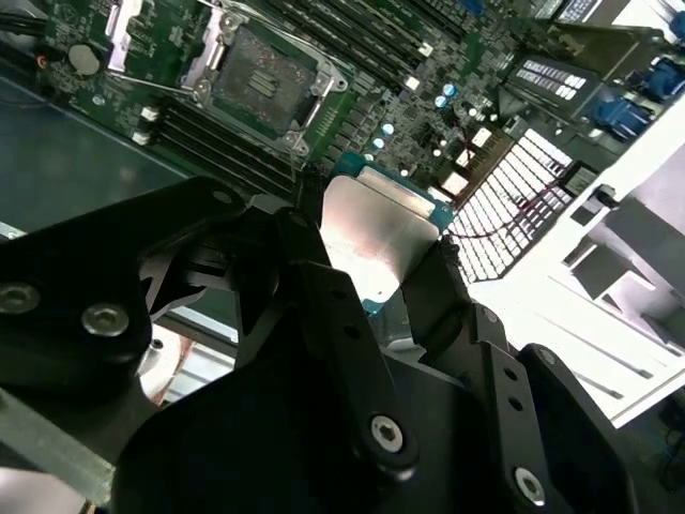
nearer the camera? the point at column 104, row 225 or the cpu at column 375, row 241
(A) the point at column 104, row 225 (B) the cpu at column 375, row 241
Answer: (A)
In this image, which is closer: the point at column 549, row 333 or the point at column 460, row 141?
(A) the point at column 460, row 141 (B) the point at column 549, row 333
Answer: (A)
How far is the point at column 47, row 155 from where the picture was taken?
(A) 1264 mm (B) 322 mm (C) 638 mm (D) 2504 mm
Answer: (B)
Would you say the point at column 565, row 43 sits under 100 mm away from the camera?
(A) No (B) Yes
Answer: (A)
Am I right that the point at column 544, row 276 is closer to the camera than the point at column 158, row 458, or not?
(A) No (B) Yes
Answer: (A)
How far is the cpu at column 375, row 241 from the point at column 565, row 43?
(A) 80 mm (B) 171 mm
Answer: (B)
